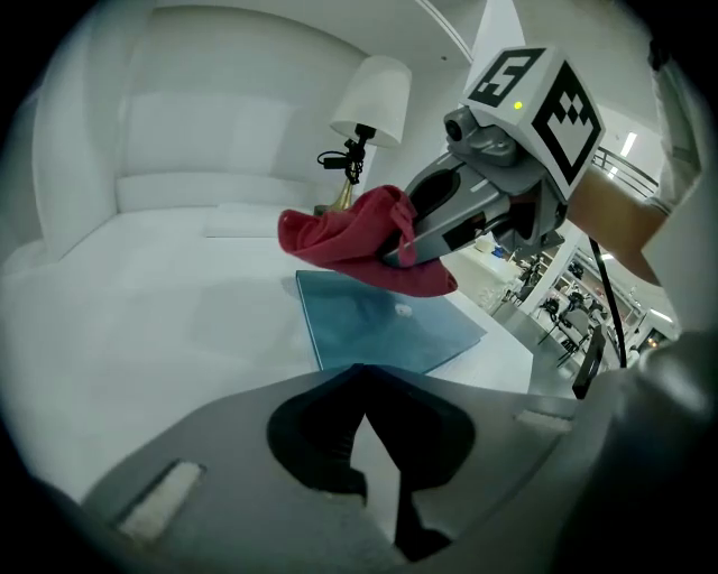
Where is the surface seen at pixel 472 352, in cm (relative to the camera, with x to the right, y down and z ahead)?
(12.8, 7.9, 16.8)

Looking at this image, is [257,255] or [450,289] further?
[257,255]

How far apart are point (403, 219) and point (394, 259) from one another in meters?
0.035

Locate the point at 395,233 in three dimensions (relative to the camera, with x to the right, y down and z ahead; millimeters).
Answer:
(25, -39, 124)

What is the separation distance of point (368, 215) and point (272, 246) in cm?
18.6

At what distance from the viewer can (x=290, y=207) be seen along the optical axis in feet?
1.295

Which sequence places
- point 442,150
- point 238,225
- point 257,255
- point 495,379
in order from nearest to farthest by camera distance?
1. point 495,379
2. point 257,255
3. point 238,225
4. point 442,150

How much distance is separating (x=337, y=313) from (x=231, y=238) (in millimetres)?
209

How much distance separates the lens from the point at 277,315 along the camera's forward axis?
133 mm

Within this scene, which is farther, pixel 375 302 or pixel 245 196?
pixel 245 196

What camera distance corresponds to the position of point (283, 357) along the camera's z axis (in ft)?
0.345

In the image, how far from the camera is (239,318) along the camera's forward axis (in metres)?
0.116

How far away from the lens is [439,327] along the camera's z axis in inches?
6.98

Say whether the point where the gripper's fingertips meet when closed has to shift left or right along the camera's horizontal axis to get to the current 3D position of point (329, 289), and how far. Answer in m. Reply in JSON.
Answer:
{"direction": "left", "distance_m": 0.042}

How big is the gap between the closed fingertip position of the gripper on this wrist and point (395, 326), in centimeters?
5.5

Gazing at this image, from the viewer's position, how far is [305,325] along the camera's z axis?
0.134 m

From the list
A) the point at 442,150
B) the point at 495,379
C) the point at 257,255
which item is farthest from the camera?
the point at 442,150

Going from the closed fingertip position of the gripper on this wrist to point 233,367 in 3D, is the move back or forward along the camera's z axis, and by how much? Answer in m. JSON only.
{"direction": "back", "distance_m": 0.024}

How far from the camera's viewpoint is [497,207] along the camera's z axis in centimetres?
8.4

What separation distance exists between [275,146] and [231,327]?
17.68 inches

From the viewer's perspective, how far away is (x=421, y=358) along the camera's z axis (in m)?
0.133

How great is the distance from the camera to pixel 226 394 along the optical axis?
7.1 cm

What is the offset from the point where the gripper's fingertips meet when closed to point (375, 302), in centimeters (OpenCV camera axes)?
(0.6, -3.4, 7.1)

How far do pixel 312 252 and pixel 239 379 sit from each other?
0.095 m

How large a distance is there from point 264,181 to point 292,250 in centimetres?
36.6

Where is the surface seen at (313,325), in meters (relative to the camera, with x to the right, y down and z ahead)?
(-0.038, 0.033, 0.129)

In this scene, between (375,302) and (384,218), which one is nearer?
(384,218)
